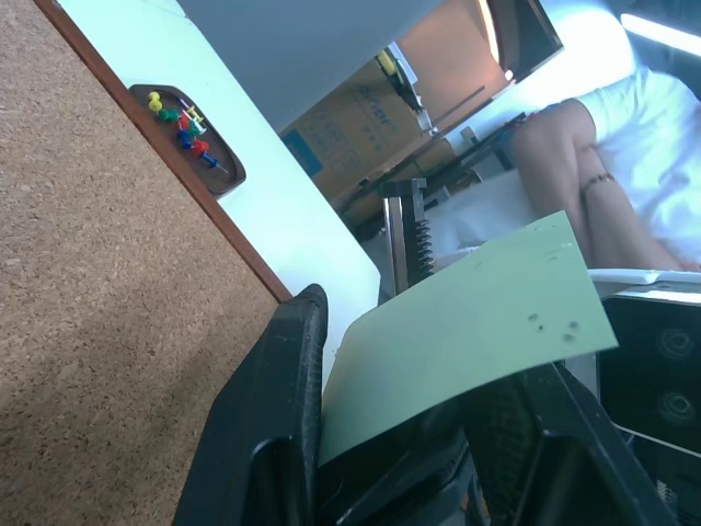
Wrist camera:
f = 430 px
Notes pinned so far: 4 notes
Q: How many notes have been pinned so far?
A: So far, 4 notes have been pinned.
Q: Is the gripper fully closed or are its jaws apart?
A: Its jaws are apart
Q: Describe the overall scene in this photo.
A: A black gripper is beside a pale green piece of paper, with a brown cork board on the left. A small dark tray of colorful pushpins rests on a white surface. In the background are a cardboard box and part of a person wearing white clothing.
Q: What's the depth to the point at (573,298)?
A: Approximately 6.1 centimeters.
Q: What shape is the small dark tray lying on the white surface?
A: A rectangle with rounded corners
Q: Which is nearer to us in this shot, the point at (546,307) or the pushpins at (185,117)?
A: The point at (546,307), by the look of it.
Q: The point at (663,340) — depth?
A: Depth: 10.7 centimeters.
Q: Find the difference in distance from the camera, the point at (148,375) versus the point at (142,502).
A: Close to 2.8 centimeters.
